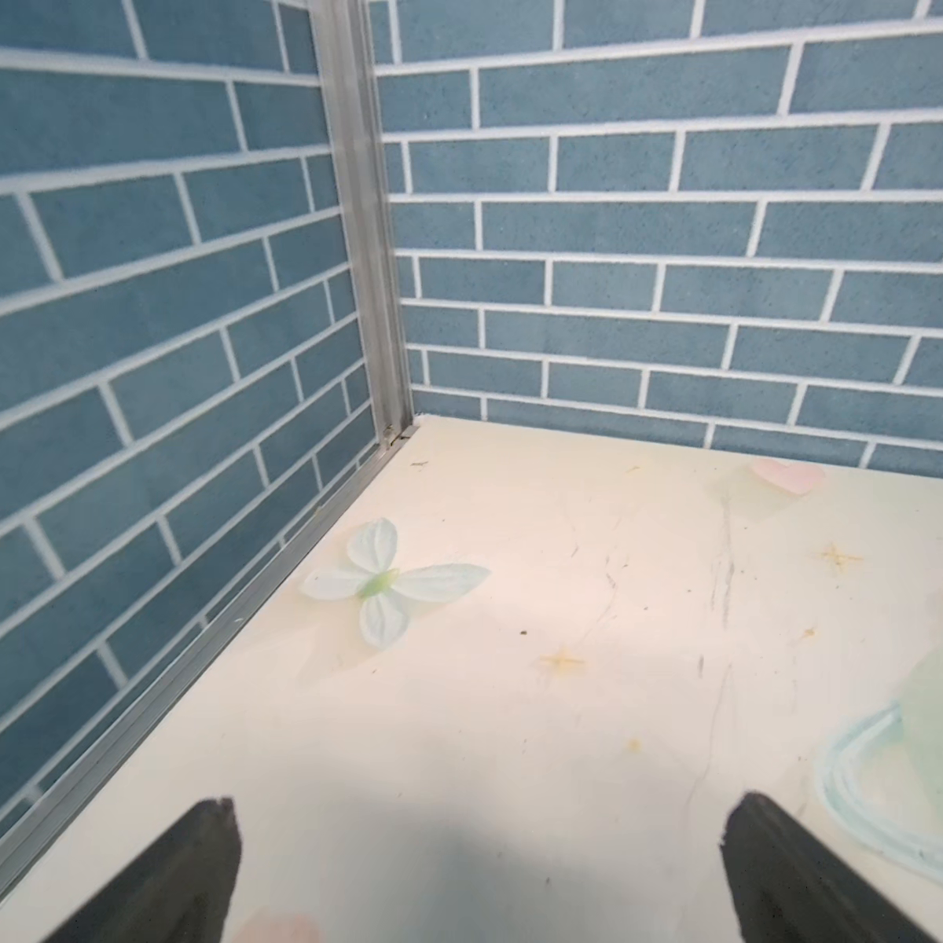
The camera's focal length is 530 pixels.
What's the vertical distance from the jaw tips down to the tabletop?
Approximately 12.8 cm
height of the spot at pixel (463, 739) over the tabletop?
Approximately 0.0 cm
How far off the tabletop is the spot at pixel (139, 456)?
Approximately 7.6 cm
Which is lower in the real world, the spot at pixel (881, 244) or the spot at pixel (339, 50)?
The spot at pixel (881, 244)
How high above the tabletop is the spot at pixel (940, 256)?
Approximately 14.2 cm
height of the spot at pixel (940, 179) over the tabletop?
Approximately 18.4 cm
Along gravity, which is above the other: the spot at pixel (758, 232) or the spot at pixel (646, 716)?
The spot at pixel (758, 232)
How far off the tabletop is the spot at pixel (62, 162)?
Approximately 21.5 cm
